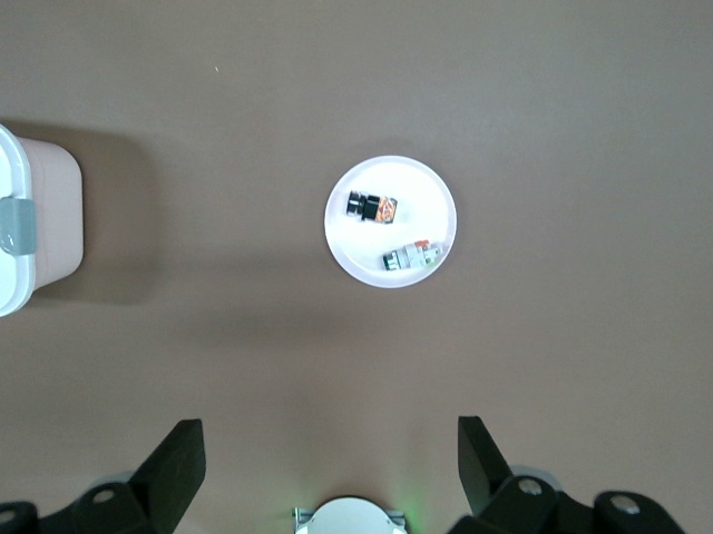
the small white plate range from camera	0.629 m
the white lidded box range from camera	0.531 m
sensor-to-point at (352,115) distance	0.597 m
